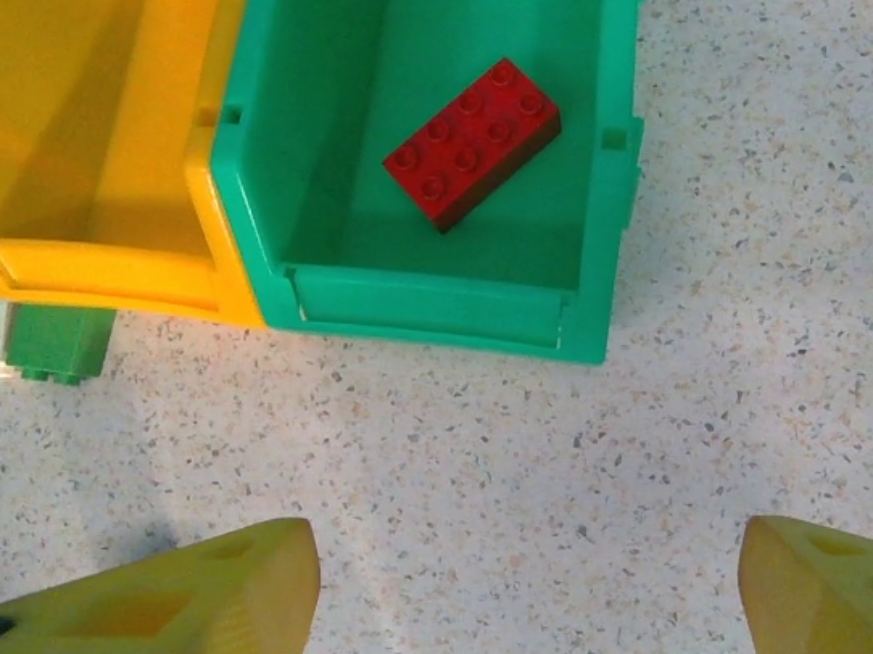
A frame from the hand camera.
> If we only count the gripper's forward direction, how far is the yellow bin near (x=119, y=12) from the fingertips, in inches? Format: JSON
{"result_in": 9.7}
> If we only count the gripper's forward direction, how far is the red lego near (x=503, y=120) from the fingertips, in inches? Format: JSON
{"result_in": 6.9}
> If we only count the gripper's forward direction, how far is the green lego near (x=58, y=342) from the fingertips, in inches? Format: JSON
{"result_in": 6.1}
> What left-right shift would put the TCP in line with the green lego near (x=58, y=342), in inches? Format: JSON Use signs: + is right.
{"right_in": -7.4}
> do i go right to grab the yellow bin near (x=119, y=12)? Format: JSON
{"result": false}
